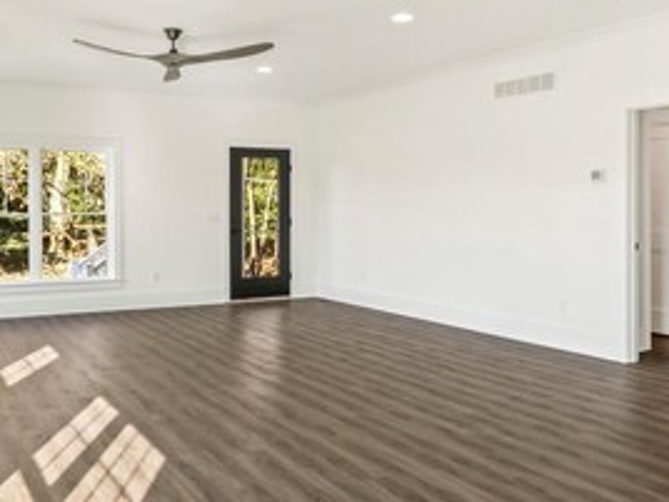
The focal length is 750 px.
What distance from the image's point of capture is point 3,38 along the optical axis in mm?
6412

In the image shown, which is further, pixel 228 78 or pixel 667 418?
pixel 228 78

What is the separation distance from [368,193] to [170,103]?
113 inches

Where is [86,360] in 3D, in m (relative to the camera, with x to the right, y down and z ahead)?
(-2.15, 0.93, 6.45)

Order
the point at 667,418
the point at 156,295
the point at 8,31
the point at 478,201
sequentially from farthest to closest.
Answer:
1. the point at 156,295
2. the point at 478,201
3. the point at 8,31
4. the point at 667,418

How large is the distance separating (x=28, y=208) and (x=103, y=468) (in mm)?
5838

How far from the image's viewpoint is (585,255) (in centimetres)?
682

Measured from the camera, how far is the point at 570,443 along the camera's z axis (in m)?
4.37

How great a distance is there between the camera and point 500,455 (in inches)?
163

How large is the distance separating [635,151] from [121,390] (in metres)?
4.61

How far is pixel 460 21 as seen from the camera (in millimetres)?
6079

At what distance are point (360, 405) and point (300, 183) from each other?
6060mm

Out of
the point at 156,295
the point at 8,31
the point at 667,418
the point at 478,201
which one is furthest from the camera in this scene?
the point at 156,295

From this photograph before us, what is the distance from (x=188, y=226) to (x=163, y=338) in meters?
2.71

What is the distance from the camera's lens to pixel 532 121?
23.8 ft

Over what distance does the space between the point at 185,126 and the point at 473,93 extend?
3.94m

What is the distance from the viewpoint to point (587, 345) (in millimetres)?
6830

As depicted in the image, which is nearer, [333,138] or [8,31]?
[8,31]

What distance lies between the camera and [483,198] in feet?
26.0

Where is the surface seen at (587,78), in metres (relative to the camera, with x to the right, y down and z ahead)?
(2.24, -1.55, 6.67)

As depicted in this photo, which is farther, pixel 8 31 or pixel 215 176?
pixel 215 176

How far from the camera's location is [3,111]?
28.1 feet

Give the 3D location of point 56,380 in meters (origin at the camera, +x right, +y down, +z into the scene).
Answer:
(-2.15, 0.99, 5.74)
